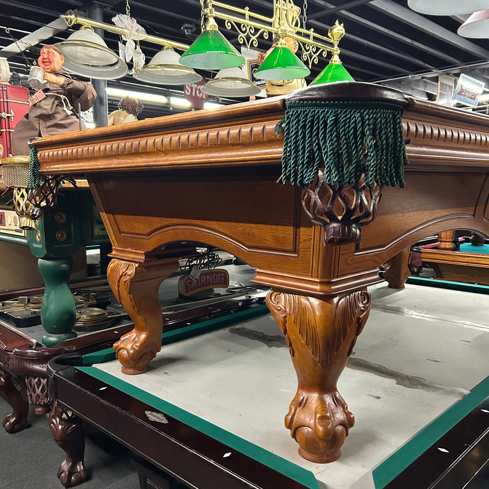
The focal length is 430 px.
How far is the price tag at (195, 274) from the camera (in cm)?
230.1
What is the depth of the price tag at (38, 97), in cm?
183.8
